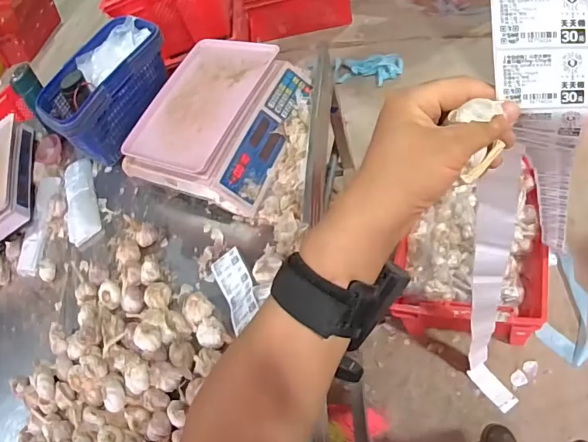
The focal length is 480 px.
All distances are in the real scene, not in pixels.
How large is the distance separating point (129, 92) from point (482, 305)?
0.941 meters

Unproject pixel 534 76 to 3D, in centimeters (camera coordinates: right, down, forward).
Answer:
(14.8, -9.2, 26.2)

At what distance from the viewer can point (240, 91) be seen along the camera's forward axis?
0.939 m

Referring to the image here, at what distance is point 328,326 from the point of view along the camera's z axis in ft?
0.875

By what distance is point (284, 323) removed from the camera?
274mm

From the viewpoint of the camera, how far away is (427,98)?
28.1 centimetres

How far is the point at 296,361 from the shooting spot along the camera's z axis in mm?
276

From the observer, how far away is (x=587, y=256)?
146.2 centimetres

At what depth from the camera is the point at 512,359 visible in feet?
4.398

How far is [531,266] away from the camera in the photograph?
1327mm

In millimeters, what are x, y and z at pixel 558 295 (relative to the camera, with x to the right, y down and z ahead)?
(865, 270, 1412)

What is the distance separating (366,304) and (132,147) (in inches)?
30.53

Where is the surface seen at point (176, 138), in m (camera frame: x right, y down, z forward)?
(-0.235, -0.147, 0.898)

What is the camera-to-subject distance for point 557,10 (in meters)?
0.232
